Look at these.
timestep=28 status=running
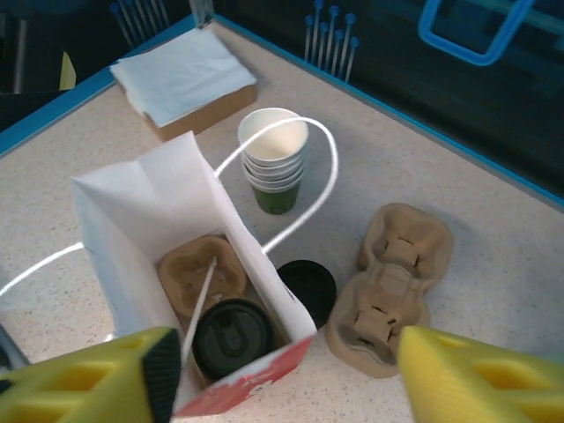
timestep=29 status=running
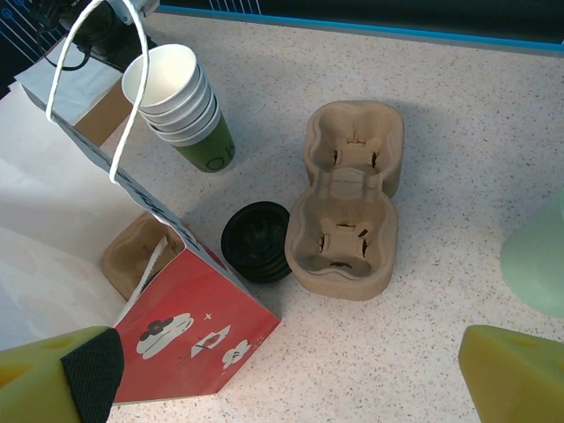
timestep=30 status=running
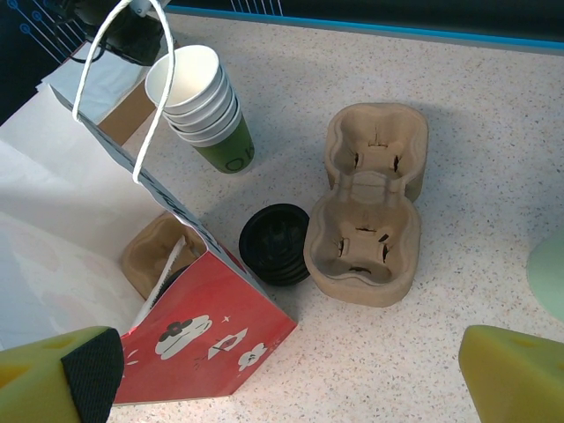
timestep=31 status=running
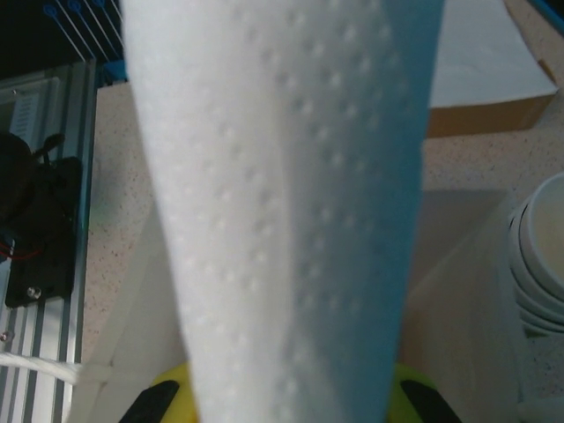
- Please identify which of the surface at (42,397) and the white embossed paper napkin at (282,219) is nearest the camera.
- the white embossed paper napkin at (282,219)
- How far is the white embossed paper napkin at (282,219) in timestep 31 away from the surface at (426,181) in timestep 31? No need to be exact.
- 16 inches
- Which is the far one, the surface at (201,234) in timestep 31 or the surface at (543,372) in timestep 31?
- the surface at (543,372) in timestep 31
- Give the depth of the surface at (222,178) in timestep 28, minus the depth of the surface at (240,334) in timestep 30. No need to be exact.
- 13 inches
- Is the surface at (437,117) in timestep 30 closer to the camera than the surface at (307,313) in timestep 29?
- no
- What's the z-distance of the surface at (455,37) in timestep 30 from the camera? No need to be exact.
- 21 inches
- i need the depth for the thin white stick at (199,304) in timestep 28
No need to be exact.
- 16 inches
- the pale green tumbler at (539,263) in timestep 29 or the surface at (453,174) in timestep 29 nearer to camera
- the pale green tumbler at (539,263) in timestep 29
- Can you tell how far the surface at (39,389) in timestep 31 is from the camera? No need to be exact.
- 13 inches
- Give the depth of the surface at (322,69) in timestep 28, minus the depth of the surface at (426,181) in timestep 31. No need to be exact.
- 14 inches
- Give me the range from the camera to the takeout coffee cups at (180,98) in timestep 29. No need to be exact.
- 14 inches
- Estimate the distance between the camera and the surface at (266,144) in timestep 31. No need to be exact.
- 2 inches
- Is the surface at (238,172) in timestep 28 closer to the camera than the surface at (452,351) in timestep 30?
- no
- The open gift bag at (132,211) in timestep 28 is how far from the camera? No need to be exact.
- 14 inches
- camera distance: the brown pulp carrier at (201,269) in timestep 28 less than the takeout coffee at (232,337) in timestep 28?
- no
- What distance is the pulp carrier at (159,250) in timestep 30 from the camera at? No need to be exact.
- 18 inches
